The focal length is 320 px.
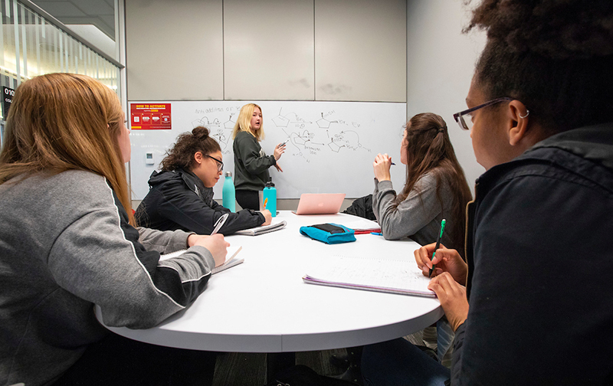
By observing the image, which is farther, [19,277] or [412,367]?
[412,367]

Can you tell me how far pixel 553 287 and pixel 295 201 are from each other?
324cm

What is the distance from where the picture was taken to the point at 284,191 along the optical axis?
3551 mm

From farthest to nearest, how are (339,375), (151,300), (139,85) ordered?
(139,85) > (339,375) > (151,300)

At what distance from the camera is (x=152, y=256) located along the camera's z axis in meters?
0.62

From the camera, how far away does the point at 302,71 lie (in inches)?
137

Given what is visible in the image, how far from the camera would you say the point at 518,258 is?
365 millimetres

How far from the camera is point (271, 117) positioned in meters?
3.47

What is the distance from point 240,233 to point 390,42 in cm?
309

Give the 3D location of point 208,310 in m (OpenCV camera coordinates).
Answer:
(-0.20, 0.24, 0.63)

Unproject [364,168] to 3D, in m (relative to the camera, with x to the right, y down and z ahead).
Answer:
(0.65, -0.28, 3.57)

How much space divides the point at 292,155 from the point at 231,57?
1242 mm

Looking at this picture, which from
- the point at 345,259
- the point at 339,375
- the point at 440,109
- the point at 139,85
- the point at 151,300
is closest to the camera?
the point at 151,300

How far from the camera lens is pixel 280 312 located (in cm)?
63

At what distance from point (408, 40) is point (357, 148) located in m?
1.31

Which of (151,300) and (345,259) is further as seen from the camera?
(345,259)

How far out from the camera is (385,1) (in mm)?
3471

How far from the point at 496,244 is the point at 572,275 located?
8 cm

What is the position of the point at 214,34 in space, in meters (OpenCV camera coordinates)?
(-0.99, -1.71, 3.41)

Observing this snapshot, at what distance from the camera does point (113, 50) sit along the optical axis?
10.8ft

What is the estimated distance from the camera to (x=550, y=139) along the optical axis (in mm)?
402

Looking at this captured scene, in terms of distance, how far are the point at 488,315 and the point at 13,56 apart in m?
2.86

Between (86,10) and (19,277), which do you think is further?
(86,10)
